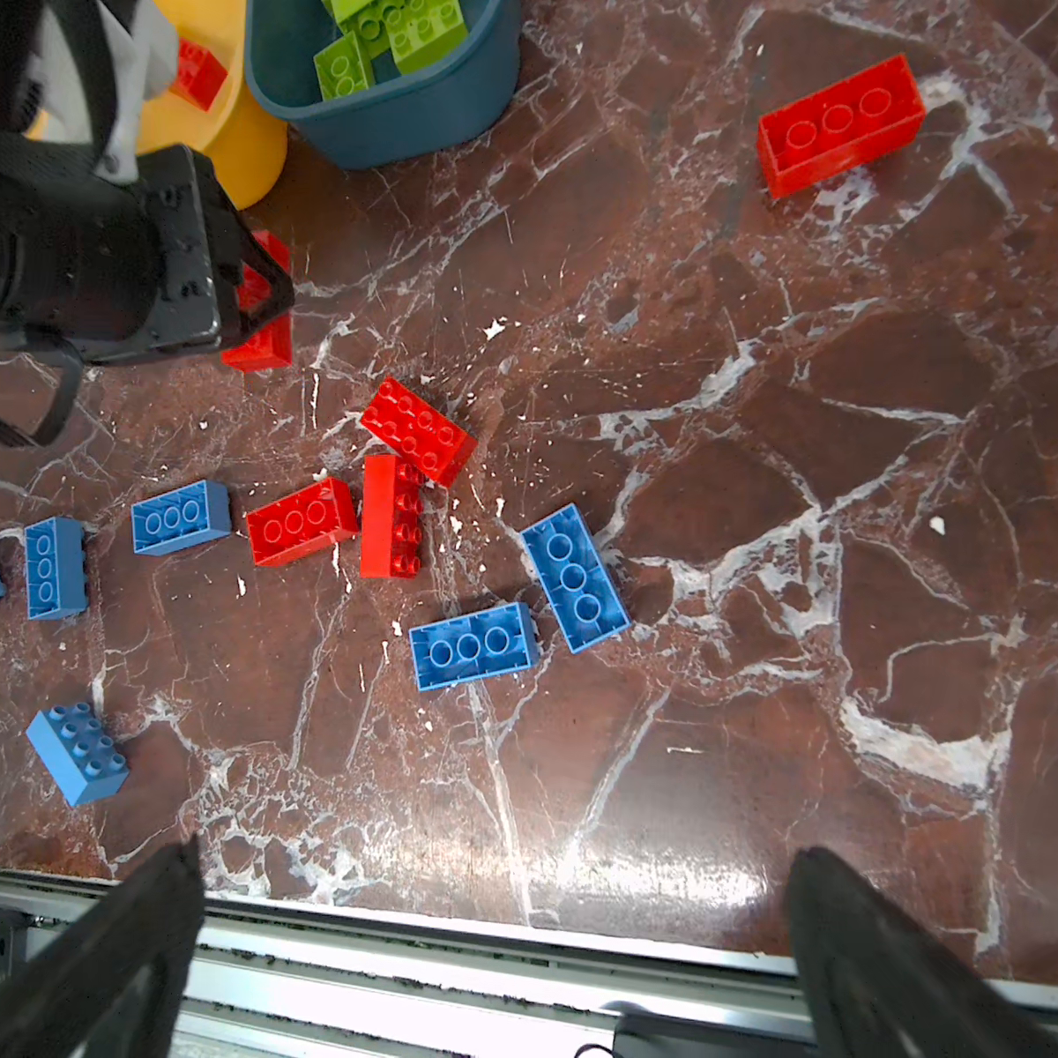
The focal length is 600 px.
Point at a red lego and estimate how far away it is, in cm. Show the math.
Pixel: (851, 122)
Edges: (821, 90), (856, 166)
Apparent span = sqrt((856 - 821)^2 + (166 - 90)^2) = 84 px
Actual span ≈ 3.9 cm
Depth = focal length * actual span / apparent span = 600 * 3.9 / 84 = 27.9 cm
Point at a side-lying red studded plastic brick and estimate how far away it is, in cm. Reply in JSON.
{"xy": [304, 523], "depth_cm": 36.0}
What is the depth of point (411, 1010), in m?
0.32
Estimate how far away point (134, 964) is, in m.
0.08
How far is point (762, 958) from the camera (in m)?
0.28
